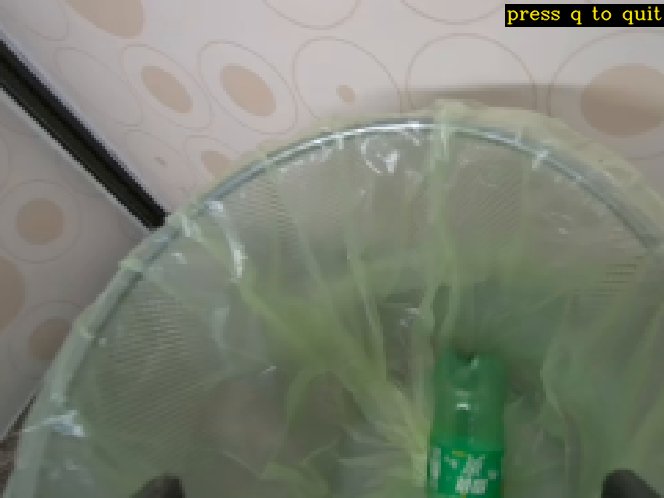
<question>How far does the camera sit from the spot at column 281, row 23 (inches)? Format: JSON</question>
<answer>{"answer_in": 14.4}</answer>
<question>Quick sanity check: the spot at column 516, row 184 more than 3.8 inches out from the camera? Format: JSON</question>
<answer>{"answer": true}</answer>
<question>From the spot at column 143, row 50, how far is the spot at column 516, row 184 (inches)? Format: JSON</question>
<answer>{"answer_in": 16.2}</answer>
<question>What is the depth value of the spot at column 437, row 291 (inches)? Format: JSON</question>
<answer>{"answer_in": 11.4}</answer>
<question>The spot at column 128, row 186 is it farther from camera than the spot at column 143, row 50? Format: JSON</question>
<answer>{"answer": true}</answer>
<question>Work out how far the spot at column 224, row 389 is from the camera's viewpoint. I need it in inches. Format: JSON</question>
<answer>{"answer_in": 11.4}</answer>
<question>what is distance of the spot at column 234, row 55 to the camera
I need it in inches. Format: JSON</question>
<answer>{"answer_in": 16.6}</answer>
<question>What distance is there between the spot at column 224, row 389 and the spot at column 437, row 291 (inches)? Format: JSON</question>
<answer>{"answer_in": 5.8}</answer>
